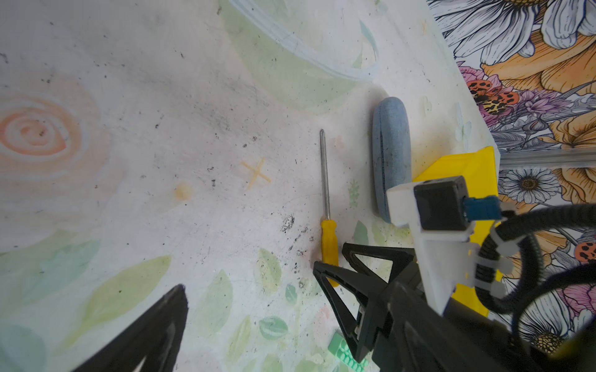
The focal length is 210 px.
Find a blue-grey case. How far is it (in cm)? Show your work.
Pixel: (392, 154)
Opposite edges: (371, 160), (411, 159)
Span in the image = √((411 - 371)² + (160 - 159)²) = 40 px
True span ≈ 5.3 cm
Distance from the camera = focal length × true span / span in the image = 210 × 5.3 / 40 = 27.8 cm
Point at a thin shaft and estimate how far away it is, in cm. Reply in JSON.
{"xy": [325, 174], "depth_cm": 24.1}
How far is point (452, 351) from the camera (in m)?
0.063
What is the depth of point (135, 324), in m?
0.069
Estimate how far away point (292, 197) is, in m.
0.218
